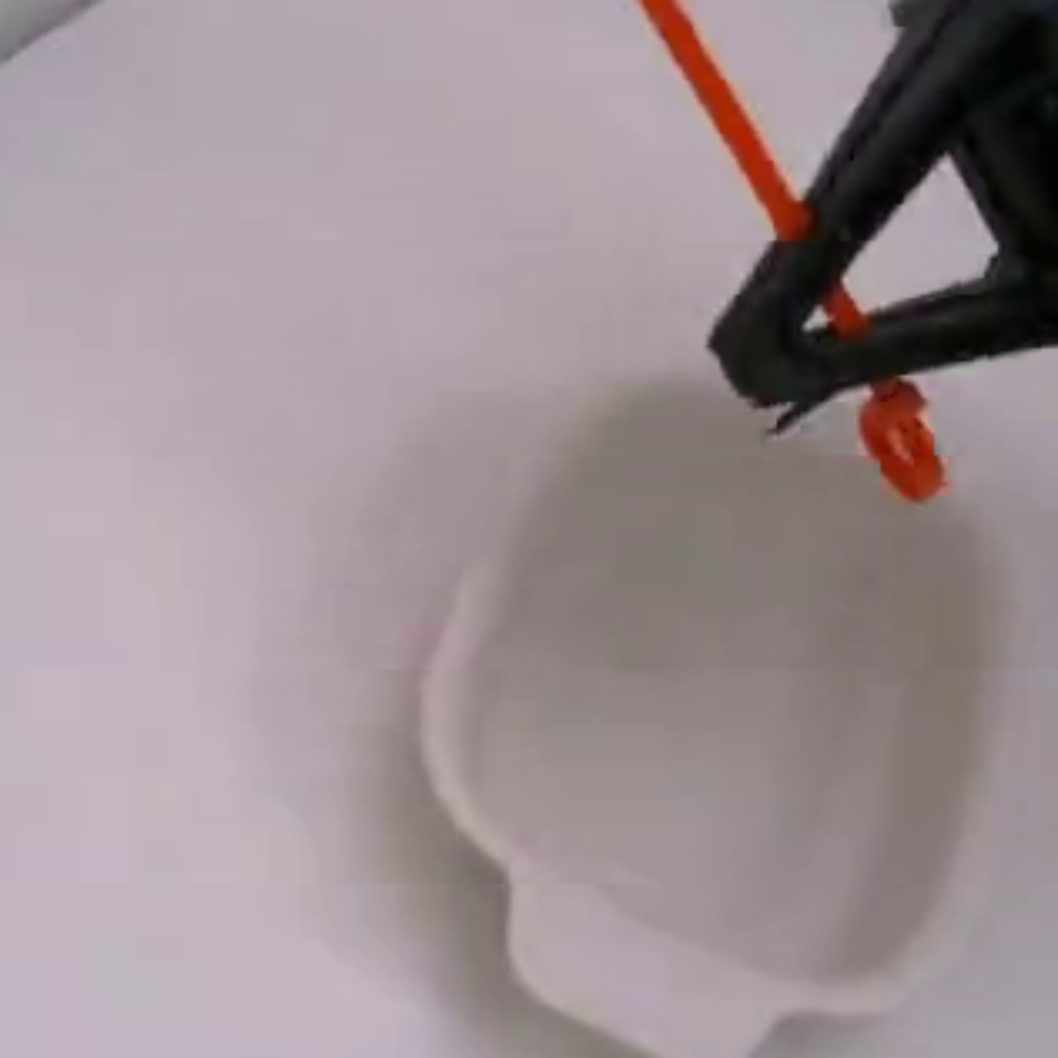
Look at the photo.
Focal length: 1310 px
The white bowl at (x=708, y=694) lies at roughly 38.2 centimeters from the camera.
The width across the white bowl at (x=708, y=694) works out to 14.5 centimeters.
